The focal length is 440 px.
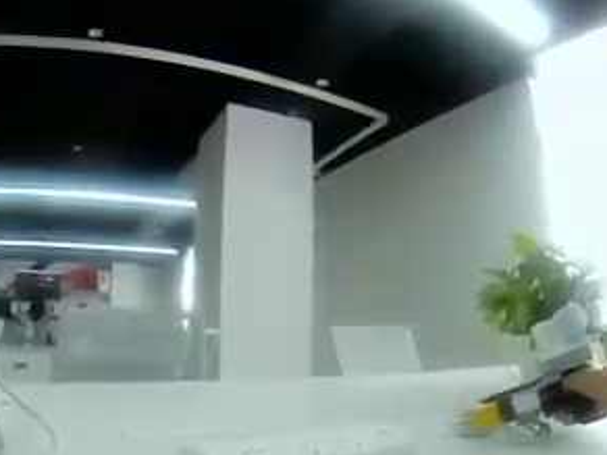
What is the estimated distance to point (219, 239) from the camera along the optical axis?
3005 mm

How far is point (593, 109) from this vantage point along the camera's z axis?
184.9cm

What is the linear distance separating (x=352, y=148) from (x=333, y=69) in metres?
0.974

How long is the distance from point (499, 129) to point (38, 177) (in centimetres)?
414.6

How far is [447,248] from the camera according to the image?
8.551ft

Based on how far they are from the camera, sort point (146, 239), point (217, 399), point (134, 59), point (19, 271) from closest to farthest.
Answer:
point (217, 399), point (134, 59), point (19, 271), point (146, 239)

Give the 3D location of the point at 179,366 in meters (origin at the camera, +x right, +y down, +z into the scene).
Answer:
(-0.346, 0.386, 1.158)

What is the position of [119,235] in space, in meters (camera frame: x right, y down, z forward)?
(-2.006, 0.041, 4.568)

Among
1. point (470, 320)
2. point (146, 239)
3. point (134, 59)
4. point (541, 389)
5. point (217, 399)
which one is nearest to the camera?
point (541, 389)

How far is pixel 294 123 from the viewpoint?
3442 millimetres

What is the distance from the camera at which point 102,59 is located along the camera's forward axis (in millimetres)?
2738

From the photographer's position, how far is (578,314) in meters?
0.461

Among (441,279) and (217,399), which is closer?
(217,399)

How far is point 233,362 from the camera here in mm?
2822

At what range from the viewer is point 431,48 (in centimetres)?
247.0

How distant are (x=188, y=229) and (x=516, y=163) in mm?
3618

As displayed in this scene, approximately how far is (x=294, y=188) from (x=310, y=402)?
8.986ft

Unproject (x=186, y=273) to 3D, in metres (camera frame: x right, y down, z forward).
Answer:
(-1.270, 0.480, 4.656)

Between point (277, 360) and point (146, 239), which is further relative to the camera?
point (146, 239)

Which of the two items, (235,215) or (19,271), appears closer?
(235,215)

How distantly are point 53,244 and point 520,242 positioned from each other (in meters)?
4.485

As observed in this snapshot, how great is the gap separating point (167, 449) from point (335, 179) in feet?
11.941

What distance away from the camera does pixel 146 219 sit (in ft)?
15.491
